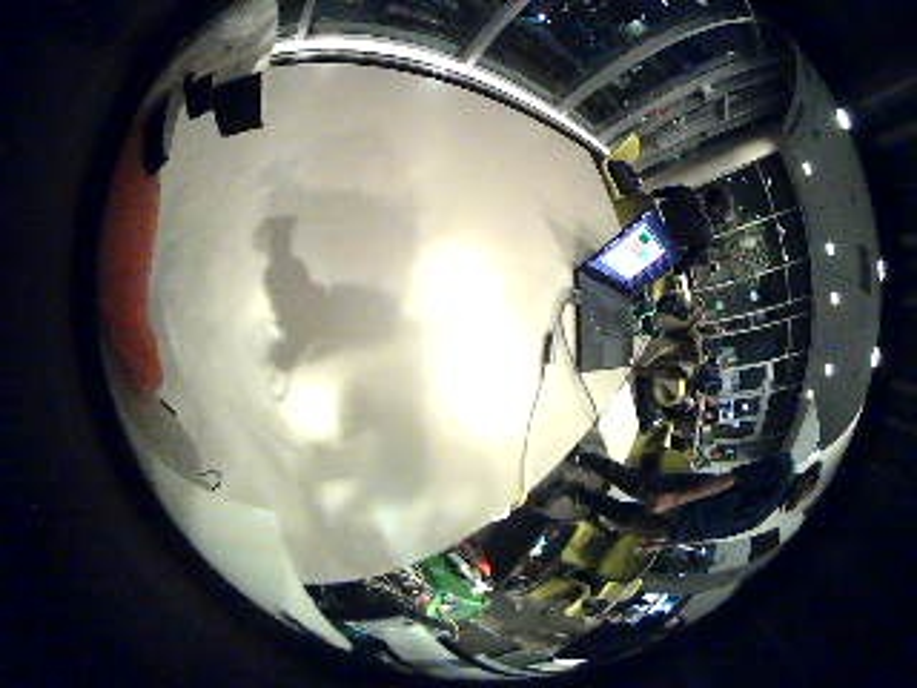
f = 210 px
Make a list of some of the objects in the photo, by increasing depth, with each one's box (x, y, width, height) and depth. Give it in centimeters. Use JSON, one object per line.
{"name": "yellow chair", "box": [613, 195, 40, 31], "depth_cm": 110.9}
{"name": "yellow chair", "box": [608, 132, 34, 31], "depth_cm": 156.2}
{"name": "yellow chair", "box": [625, 421, 48, 46], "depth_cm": 177.6}
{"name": "yellow chair", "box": [650, 275, 32, 29], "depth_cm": 267.8}

